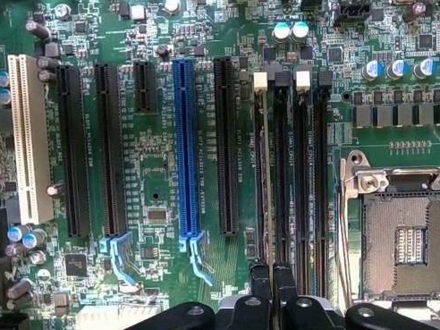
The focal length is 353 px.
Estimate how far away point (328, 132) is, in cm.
18.3
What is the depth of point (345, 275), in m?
0.184
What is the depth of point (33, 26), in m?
0.174
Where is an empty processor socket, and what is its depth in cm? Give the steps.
Pixel: (414, 241)
Edge pixels: (409, 296), (411, 193)
Size in pixels = √((411 - 409)² + (296 - 193)²) = 103 px
Real size ≈ 5.5 cm
Distance from the camera = focal length · real size / size in pixels = 353 · 5.5 / 103 = 18.8 cm
